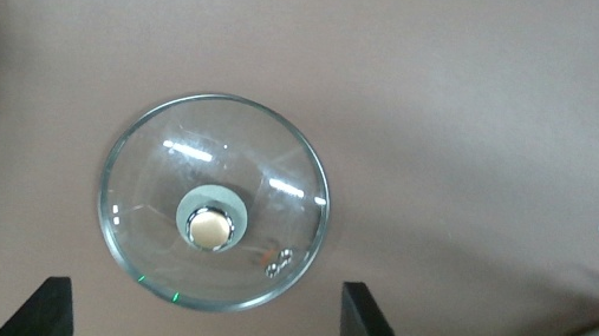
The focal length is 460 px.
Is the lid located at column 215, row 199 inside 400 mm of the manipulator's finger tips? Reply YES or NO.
YES
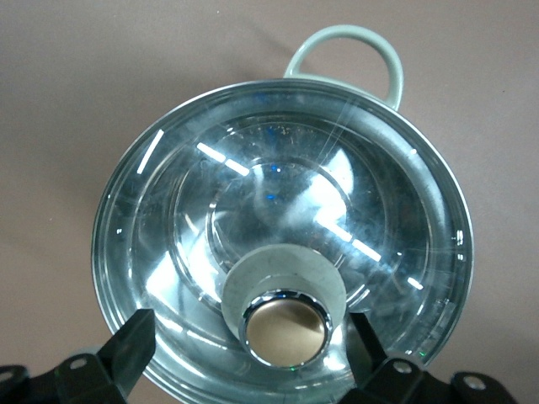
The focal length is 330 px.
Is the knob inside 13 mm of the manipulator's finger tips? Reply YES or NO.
NO
